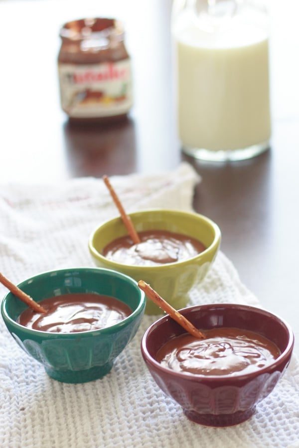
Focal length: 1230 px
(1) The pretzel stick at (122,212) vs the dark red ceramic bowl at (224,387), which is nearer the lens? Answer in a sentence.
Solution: That would be the dark red ceramic bowl.
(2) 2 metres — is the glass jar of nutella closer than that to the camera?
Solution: Yes.
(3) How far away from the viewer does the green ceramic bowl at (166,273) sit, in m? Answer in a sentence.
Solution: That's 0.945 metres.
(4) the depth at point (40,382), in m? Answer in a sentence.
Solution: I'd estimate 0.901 metres.
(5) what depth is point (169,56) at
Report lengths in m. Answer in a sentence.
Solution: It's about 1.538 metres away.
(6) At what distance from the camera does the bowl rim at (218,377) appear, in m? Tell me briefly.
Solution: About 0.803 metres from the camera.
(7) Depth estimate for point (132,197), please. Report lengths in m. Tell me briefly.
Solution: About 1.181 metres from the camera.
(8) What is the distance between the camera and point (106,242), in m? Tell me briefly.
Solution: Somewhere near 1.017 metres.
